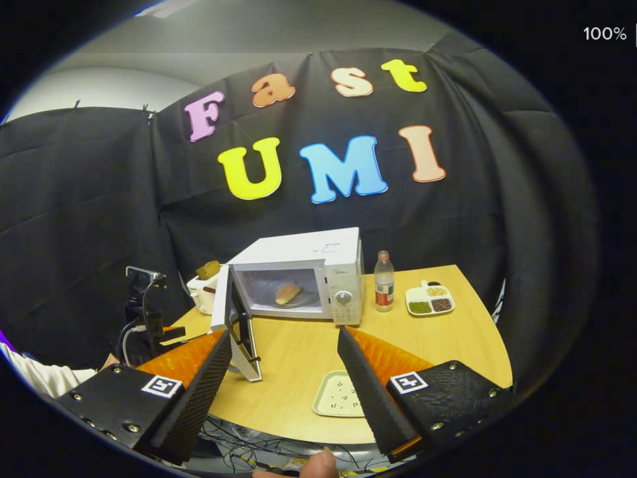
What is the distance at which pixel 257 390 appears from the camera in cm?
35.7

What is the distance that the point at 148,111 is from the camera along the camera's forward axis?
31.08 inches

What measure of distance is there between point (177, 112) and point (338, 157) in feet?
3.216

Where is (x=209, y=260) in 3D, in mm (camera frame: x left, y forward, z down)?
(604, 1065, 137)

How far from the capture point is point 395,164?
0.811m

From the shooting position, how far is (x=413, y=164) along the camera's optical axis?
0.795 meters

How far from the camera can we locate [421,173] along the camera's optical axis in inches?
31.41

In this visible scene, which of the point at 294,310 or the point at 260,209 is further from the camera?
the point at 260,209

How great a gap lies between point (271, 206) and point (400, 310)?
0.731 meters

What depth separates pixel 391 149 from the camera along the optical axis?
2.617 feet

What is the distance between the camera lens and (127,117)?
2.201 ft

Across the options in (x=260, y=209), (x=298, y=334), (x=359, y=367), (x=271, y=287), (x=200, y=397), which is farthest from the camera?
(x=260, y=209)

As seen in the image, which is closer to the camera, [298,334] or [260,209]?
[298,334]

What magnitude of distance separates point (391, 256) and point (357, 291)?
456 mm

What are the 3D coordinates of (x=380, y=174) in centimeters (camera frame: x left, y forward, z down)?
(-27.0, 83.6, -30.3)

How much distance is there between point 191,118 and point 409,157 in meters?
1.137

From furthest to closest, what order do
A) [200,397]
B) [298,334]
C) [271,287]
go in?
1. [271,287]
2. [298,334]
3. [200,397]

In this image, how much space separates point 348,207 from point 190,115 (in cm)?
103.7

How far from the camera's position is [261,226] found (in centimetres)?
98.7

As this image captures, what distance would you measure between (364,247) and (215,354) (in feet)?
2.865

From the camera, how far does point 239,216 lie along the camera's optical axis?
98.6cm

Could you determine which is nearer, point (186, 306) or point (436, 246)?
point (436, 246)

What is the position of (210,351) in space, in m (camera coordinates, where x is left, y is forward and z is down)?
(0.062, 0.099, 0.078)
